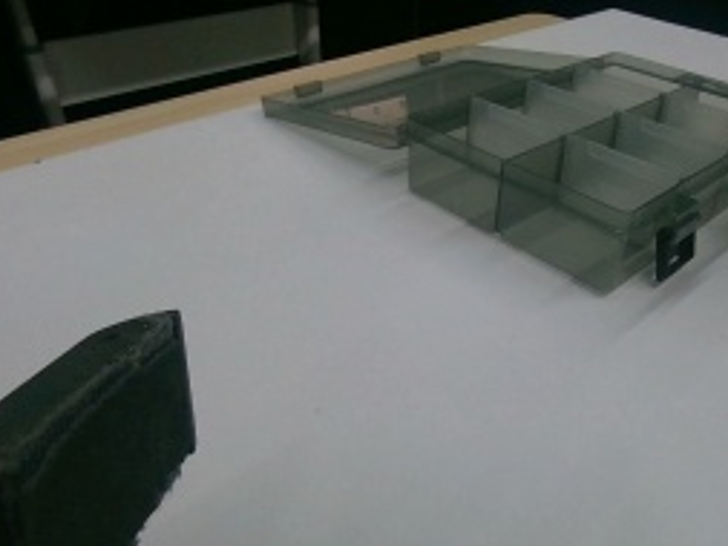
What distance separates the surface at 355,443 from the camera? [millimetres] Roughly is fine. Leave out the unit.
206

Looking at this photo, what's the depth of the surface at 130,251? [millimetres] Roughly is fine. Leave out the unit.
301

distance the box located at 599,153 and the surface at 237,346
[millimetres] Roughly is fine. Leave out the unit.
188

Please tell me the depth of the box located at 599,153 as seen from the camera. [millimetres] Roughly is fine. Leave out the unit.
292

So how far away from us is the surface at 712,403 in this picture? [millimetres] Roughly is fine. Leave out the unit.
211

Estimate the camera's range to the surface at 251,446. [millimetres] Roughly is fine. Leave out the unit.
207

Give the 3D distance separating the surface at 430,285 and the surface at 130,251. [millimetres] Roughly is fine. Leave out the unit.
139

